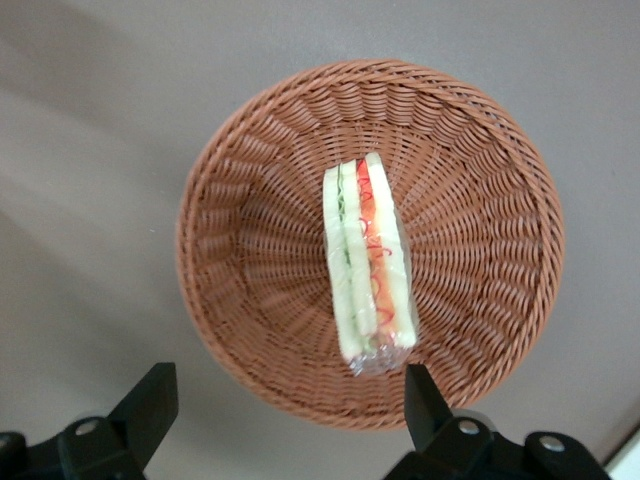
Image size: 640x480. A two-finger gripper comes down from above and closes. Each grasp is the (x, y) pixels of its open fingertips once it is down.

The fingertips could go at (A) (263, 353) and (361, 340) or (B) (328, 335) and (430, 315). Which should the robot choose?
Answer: B

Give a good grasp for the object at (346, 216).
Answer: [[314, 293], [429, 273]]

